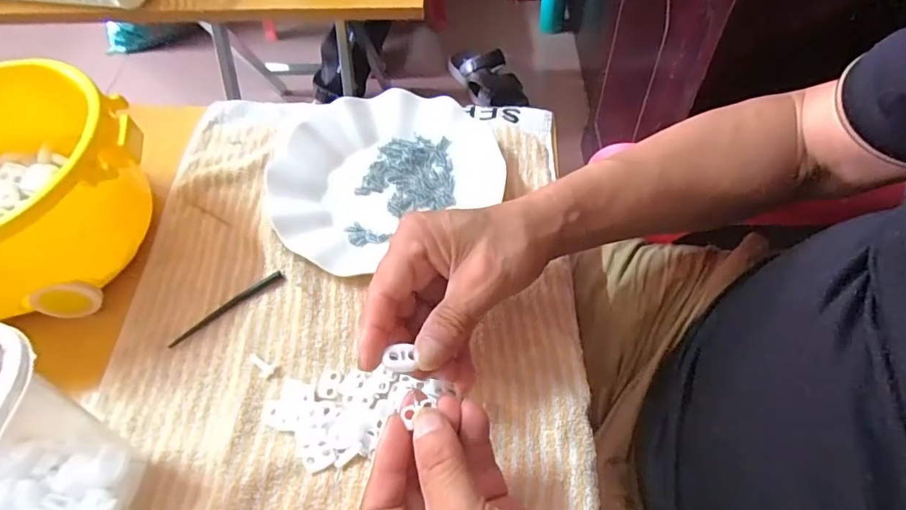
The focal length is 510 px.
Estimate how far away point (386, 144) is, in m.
0.398
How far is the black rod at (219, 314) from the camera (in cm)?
36.1
